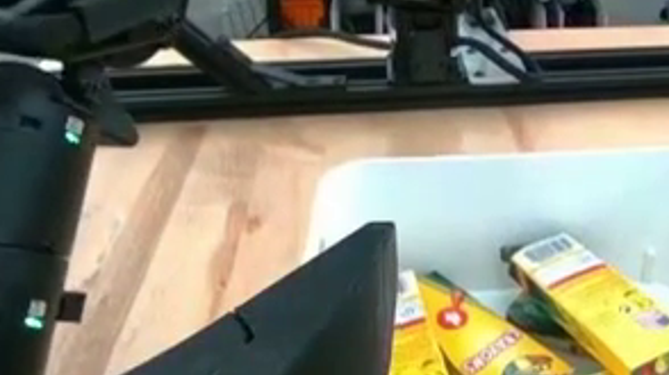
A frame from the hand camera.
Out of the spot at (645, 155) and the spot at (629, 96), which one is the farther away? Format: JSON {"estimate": "spot at (629, 96)"}
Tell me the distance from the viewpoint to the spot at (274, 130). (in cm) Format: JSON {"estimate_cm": 57.6}
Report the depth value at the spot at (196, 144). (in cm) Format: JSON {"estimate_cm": 56.6}
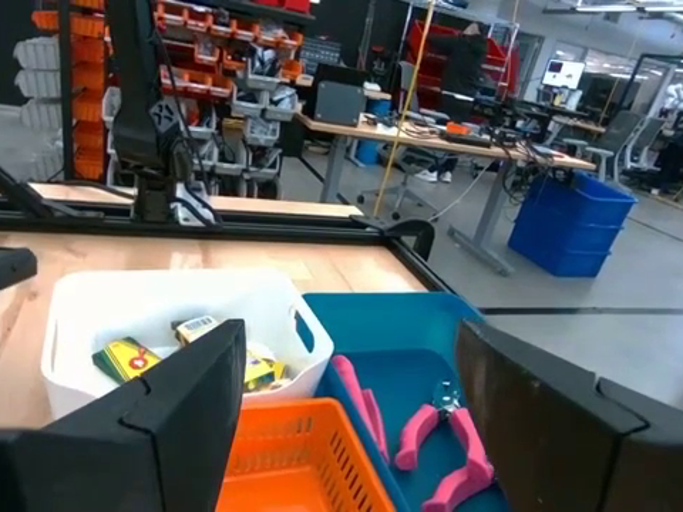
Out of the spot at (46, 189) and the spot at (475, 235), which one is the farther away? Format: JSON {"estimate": "spot at (475, 235)"}
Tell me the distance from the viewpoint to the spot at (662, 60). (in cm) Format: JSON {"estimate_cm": 498.6}
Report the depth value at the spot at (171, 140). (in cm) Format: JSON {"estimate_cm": 57.4}
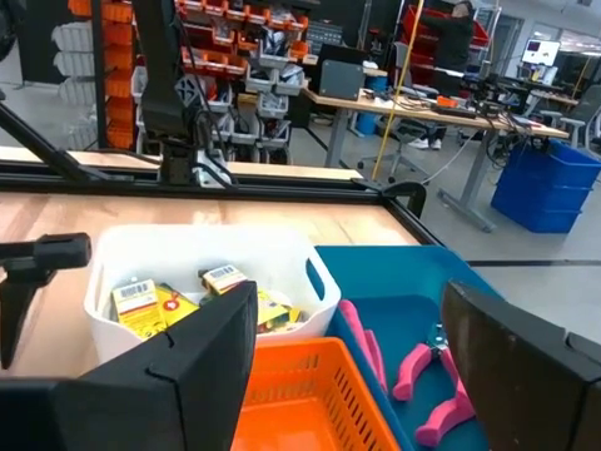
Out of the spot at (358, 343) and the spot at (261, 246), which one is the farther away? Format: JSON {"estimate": "spot at (261, 246)"}
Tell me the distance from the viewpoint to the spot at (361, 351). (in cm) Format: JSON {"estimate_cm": 31.3}
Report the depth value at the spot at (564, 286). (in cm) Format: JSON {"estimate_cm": 236.6}
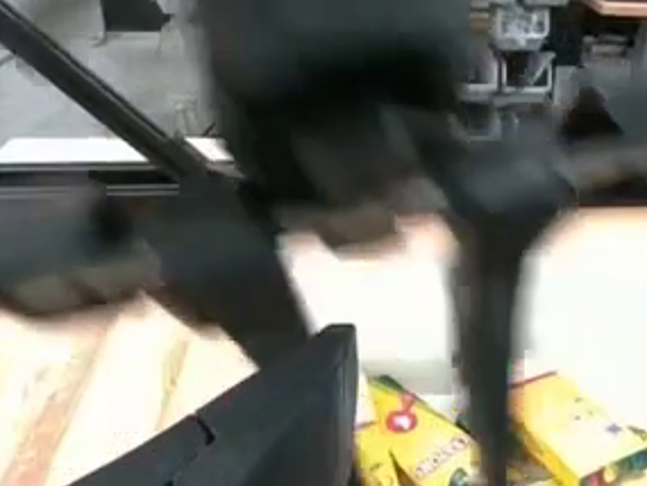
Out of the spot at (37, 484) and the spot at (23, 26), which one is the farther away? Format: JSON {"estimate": "spot at (23, 26)"}
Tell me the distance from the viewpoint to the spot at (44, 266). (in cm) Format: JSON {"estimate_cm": 16.8}
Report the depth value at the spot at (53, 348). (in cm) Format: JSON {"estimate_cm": 44.8}
